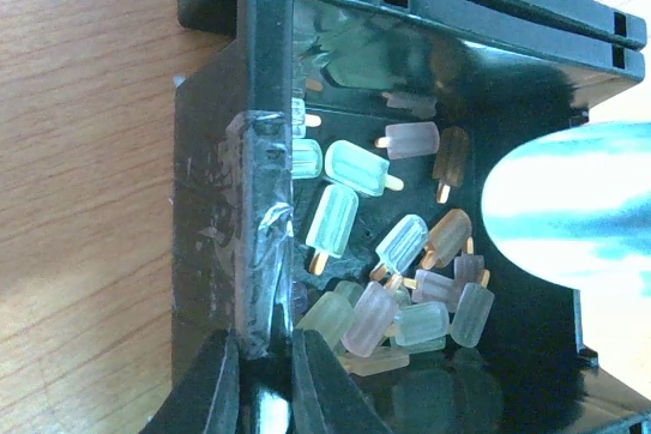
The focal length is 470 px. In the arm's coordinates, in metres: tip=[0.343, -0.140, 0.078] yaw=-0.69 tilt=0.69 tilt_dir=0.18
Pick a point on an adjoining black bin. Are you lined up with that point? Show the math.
Adjoining black bin: pixel (537, 407)
Where the gripper would land if lowered vertically: (266, 359)
Gap right in the image ≈ 0.104 m
Gap up in the image ≈ -0.032 m
Image right, in the arm's axes = (cos(yaw), sin(yaw)) = (cos(-0.69), sin(-0.69)) = (0.771, -0.637)
Image up, in the arm's axes = (-sin(yaw), cos(yaw)) = (0.637, 0.771)
Move = gap right * image right + gap up * image up = 0.104 * (0.771, -0.637) + (-0.032) * (0.637, 0.771) = (0.060, -0.091) m
New position = tip + move = (0.343, -0.140) + (0.060, -0.091) = (0.403, -0.231) m
Length of the move = sqrt(0.060^2 + (-0.091)^2) = 0.109 m
Lined up (within 0.02 m)? 0.109 >= 0.02, so no
